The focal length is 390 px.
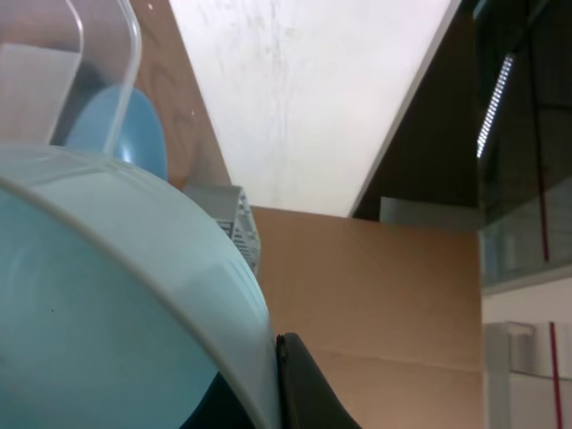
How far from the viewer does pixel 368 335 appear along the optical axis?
1.122 meters

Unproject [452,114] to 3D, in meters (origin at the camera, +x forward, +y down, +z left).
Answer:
(1.125, -0.285, -0.474)

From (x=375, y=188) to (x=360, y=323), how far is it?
39.2cm

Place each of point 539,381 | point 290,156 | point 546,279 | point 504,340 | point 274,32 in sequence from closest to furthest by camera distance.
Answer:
point 274,32
point 290,156
point 546,279
point 539,381
point 504,340

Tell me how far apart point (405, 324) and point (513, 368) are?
7.904ft

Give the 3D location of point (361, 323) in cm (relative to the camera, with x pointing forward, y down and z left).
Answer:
(113.4, 31.7, -21.8)

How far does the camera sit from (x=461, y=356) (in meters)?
1.112

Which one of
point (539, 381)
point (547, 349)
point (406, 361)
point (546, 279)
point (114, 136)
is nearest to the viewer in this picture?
point (114, 136)

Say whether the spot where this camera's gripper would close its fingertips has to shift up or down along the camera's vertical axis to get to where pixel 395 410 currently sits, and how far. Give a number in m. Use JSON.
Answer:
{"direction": "down", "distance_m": 0.496}

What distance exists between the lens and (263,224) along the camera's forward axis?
48.56 inches

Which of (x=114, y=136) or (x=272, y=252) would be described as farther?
(x=272, y=252)

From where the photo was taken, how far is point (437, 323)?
3.755 ft

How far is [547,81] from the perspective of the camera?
98.40 inches

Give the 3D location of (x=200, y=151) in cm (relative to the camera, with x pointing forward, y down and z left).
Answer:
(73.8, -12.0, 16.4)

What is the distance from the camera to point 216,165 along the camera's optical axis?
2.895 feet

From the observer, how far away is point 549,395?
263.1 centimetres

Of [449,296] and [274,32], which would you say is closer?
[274,32]

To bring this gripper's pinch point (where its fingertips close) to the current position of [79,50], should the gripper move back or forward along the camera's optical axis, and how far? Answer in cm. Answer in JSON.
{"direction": "forward", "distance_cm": 13.0}

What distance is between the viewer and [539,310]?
2190 millimetres

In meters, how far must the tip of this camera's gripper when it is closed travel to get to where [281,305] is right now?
1.070

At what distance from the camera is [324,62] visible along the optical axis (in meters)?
0.587

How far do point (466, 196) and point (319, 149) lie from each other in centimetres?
62.2

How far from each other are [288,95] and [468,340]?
89.5 cm

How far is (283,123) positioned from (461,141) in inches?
25.19

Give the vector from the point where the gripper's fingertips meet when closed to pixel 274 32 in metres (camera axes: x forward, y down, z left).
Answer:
(0.441, -0.286, 0.011)

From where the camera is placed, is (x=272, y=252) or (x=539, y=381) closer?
(x=272, y=252)

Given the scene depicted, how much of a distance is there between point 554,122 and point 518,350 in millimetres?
1583
